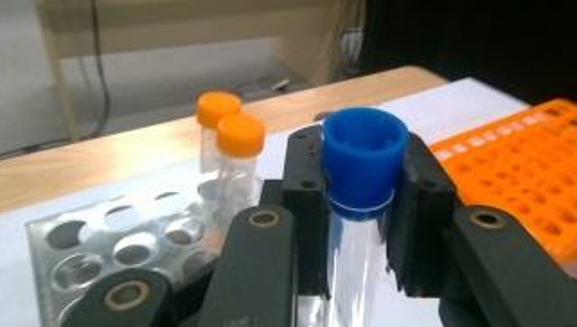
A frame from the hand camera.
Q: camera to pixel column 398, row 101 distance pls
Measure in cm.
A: Approximately 48.5 cm.
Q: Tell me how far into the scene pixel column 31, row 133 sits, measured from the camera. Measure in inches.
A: Approximately 61.5 in.
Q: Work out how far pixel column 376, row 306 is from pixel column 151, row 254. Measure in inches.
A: Approximately 5.7 in.
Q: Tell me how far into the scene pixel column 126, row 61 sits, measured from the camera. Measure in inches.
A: Approximately 83.9 in.
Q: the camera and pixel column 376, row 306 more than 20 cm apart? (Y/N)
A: Y.
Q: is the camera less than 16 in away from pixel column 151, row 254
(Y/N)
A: Y.
